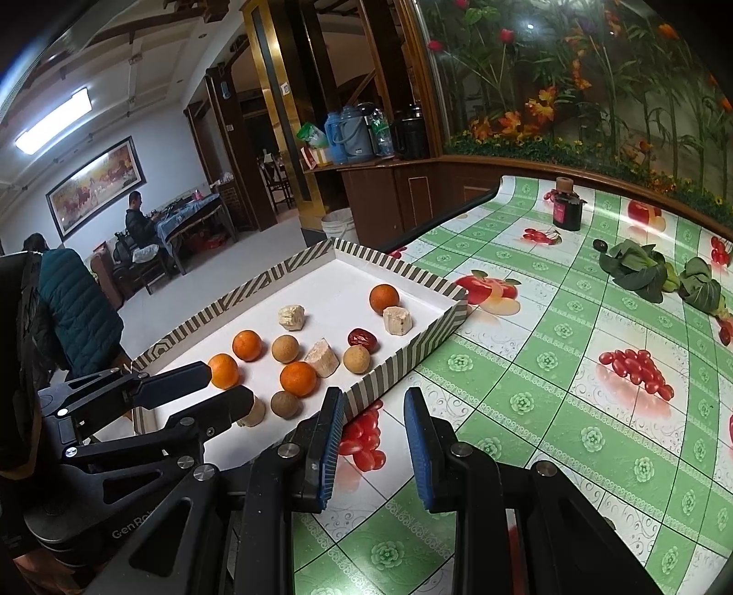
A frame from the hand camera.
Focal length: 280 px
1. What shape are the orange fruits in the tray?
Round
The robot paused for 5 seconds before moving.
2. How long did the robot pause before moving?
5 seconds
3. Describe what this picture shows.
Black robot grippers reach over a table with a green and white patterned cloth, where a striped-edged tray holds small round fruits and pale chunks, while people are visible in the room behind.
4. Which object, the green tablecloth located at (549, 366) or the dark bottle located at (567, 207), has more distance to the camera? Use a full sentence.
Between the green tablecloth located at (549, 366) and the dark bottle located at (567, 207), the more distant from the lens is the dark bottle.
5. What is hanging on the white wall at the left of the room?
A framed picture
